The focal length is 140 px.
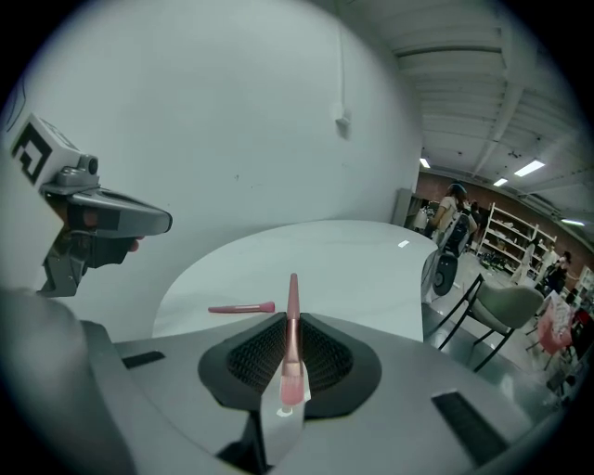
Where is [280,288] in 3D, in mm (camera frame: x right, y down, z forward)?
(-29, 93, 288)

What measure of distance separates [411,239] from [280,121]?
829 millimetres

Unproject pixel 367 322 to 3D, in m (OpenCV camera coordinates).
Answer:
(0.129, 0.139, 0.215)

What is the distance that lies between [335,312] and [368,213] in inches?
40.33

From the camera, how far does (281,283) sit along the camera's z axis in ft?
0.987

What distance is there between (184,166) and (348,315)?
60.3cm

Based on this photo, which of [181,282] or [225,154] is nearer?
[181,282]

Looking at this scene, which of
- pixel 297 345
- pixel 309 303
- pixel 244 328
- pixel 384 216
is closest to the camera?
pixel 244 328

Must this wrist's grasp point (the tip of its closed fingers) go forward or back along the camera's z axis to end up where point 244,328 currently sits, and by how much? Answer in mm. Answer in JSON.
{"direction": "back", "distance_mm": 31}

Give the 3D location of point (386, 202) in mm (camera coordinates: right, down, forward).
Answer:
(884, -396, 1180)

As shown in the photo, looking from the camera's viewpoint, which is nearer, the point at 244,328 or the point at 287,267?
the point at 244,328

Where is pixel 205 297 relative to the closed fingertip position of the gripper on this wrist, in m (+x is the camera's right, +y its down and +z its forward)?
(-0.169, 0.053, 0.136)

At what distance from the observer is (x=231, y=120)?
1.198ft

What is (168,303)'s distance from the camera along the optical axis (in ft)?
0.682

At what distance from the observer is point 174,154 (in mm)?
319

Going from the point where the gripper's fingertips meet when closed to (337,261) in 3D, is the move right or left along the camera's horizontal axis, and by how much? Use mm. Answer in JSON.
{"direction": "right", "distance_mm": 131}

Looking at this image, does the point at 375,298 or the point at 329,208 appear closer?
the point at 375,298

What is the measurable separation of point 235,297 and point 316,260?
0.764 feet

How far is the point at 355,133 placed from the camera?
0.663m

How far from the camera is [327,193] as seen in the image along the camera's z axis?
2.382 feet

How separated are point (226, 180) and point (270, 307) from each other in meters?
0.447

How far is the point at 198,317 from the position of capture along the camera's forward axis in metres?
0.199

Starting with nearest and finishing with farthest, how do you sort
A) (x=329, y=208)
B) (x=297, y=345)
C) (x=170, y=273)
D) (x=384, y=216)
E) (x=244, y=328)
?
(x=244, y=328) → (x=297, y=345) → (x=170, y=273) → (x=329, y=208) → (x=384, y=216)

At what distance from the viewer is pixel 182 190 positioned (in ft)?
1.230

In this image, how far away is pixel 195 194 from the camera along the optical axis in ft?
1.326

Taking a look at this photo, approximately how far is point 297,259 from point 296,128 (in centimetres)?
54.2

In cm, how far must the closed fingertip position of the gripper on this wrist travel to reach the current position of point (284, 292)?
17.6
